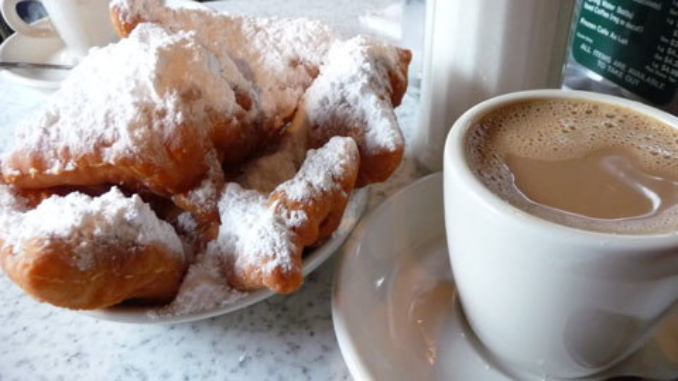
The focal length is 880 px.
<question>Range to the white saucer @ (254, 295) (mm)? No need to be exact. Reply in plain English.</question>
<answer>The distance from the camera to the white saucer @ (254, 295) is 338 mm.</answer>
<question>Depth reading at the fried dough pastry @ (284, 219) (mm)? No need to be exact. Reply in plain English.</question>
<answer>The depth of the fried dough pastry @ (284, 219) is 335 mm.</answer>
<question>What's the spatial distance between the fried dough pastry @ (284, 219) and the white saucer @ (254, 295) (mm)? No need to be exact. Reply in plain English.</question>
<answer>In the real scene, the fried dough pastry @ (284, 219) and the white saucer @ (254, 295) are separated by 32 mm, point to point.</answer>
